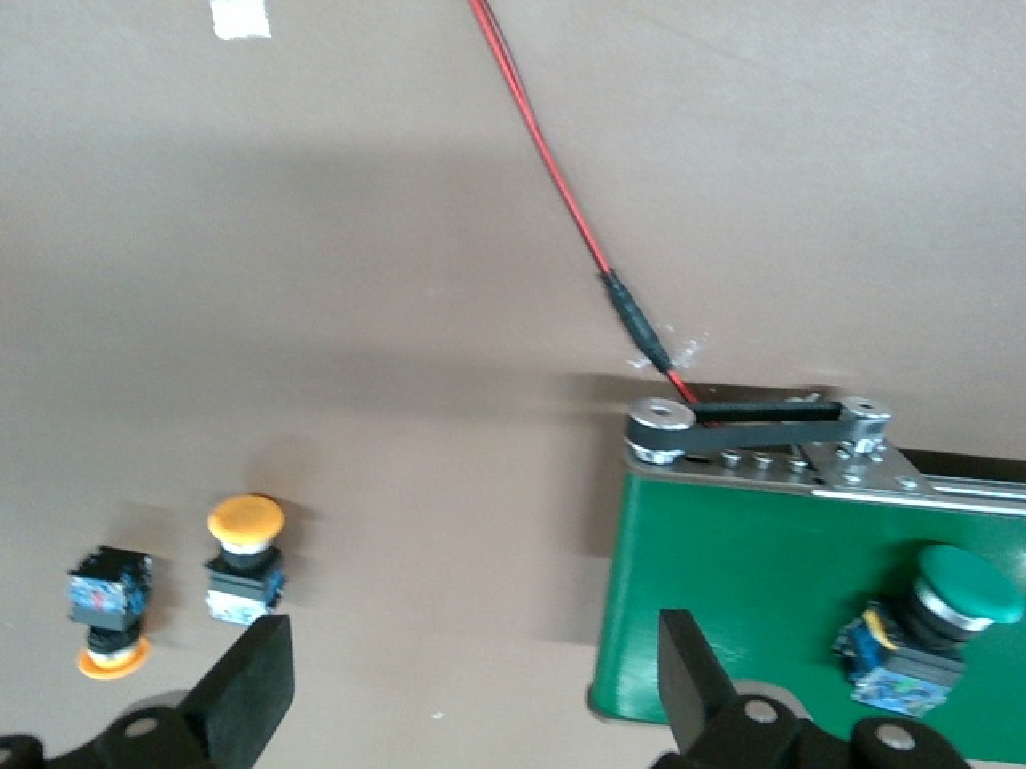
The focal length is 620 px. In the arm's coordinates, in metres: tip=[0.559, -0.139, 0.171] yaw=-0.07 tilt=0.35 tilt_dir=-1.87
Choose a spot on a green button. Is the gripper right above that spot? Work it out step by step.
Green button: at (964, 580)
Where the gripper would land: (524, 368)
Gap right in the image ~ 0.192 m
Gap up in the image ~ -0.062 m
Image right, in the arm's axes = (cos(yaw), sin(yaw)) = (cos(-0.07), sin(-0.07)) = (0.998, -0.070)
Image up, in the arm's axes = (-sin(yaw), cos(yaw)) = (0.070, 0.998)
Move = gap right * image right + gap up * image up = 0.192 * (0.998, -0.070) + (-0.062) * (0.070, 0.998) = (0.187, -0.075) m
Target = tip + move = (0.559, -0.139) + (0.187, -0.075) = (0.746, -0.214) m
Length of the move = sqrt(0.187**2 + (-0.075)**2) = 0.201 m
Lined up (within 0.02 m)? 0.201 >= 0.02, so no
